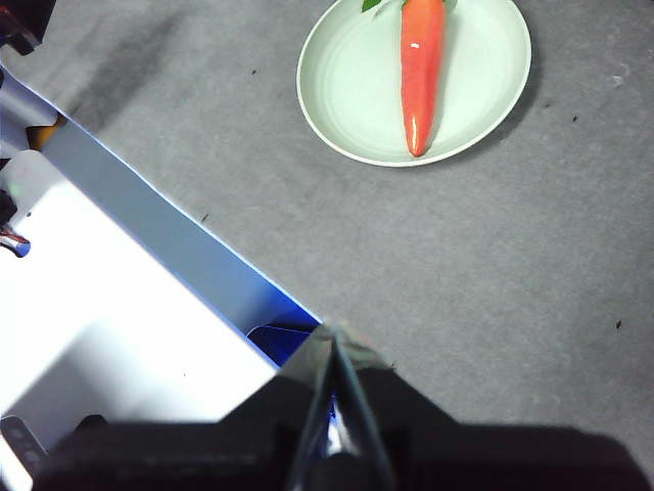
Tell me how far into the scene the plate at <347, 72> sits, measured from the camera. (in centimetres) Leave out the unit. -> 43.1
How far into the scene is pixel <118, 37>, counting from the camera? (in centimetres) Leave out the unit. -> 52.4
Let me know the depth of the carrot at <421, 70>. (in centimetres) Leave out the unit. -> 38.1
Estimate depth: pixel <517, 432>. (in centimetres) Leave out the unit. -> 5.8
Quick sanity check: pixel <416, 132> more than 17 cm out from the camera? -> Yes.
Please identify which of pixel <139, 145> and pixel <39, 441> is nearest the camera. -> pixel <39, 441>
Depth of pixel <334, 365> from the viewer? (in centimetres) Leave out the unit. -> 11.4
